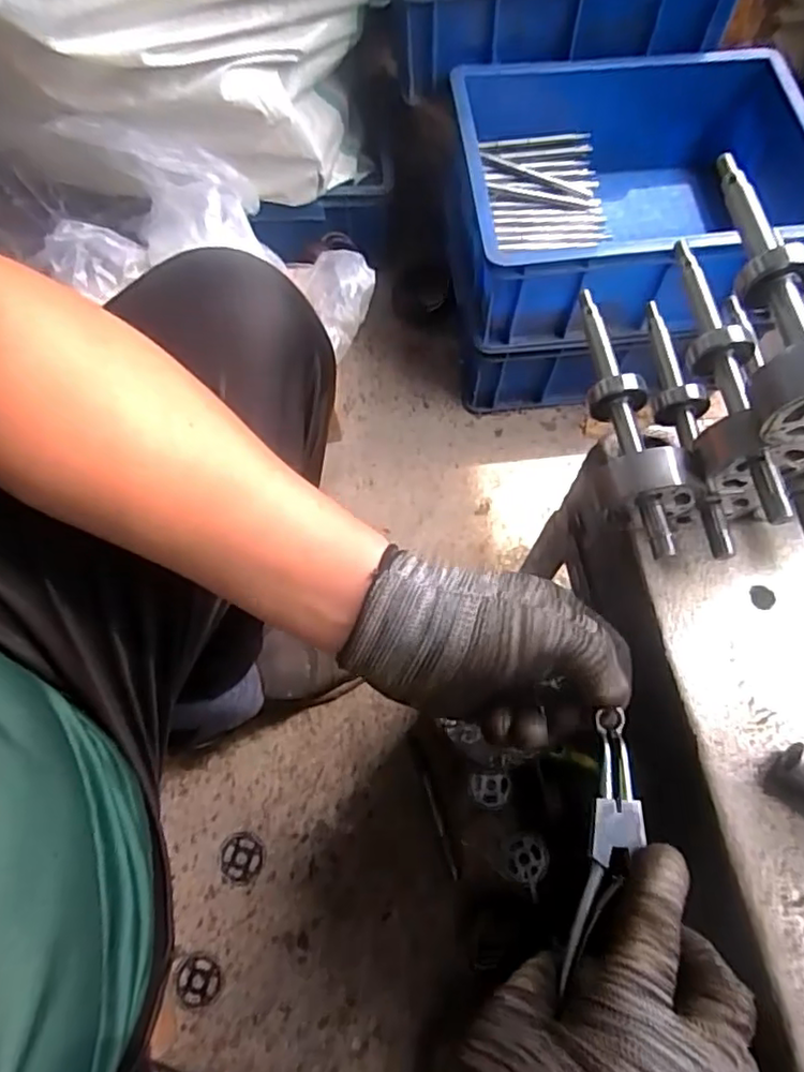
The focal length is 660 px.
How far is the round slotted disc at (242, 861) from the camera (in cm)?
71.3
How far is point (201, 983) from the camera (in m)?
0.667
